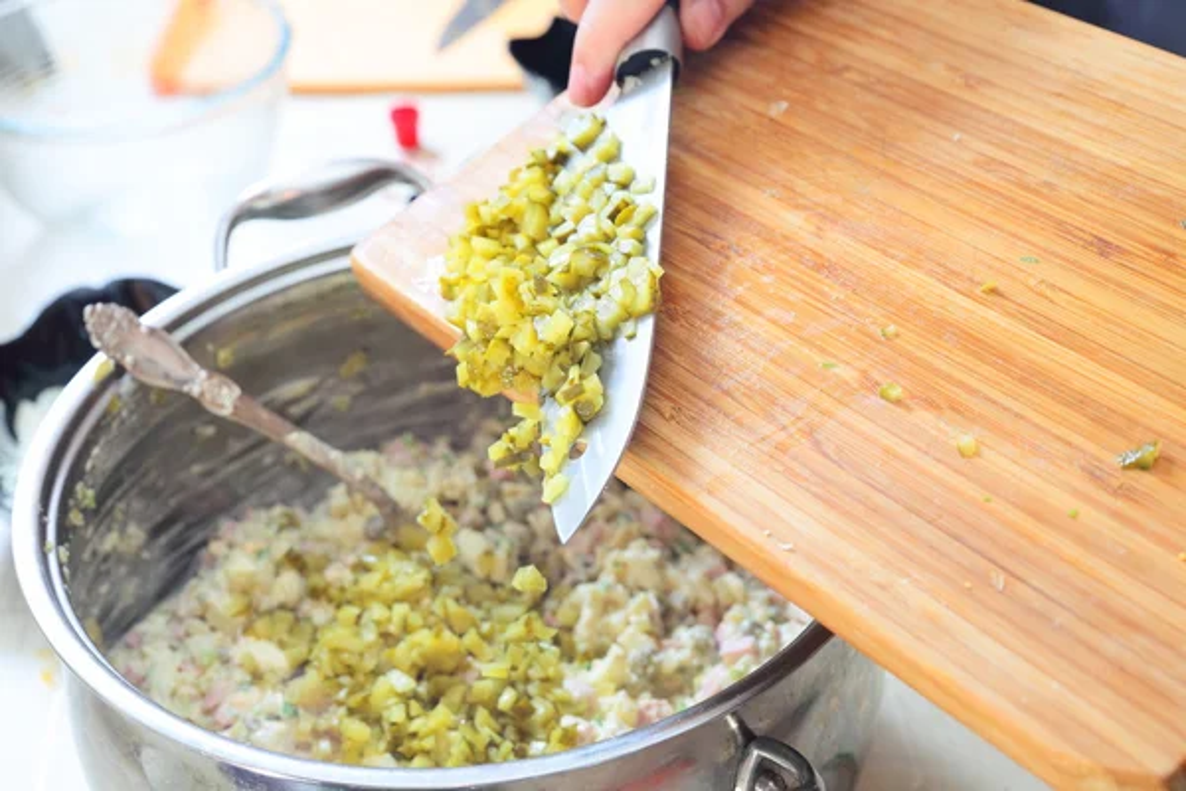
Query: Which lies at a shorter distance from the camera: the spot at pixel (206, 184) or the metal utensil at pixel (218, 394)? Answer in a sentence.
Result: The closer one is the metal utensil at pixel (218, 394).
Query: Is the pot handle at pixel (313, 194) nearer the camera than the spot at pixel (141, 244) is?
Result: yes
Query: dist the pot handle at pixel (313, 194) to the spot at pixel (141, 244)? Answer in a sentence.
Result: They're about 20.6 centimetres apart.
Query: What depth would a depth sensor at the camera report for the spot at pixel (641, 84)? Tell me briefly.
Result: Around 66.8 centimetres.
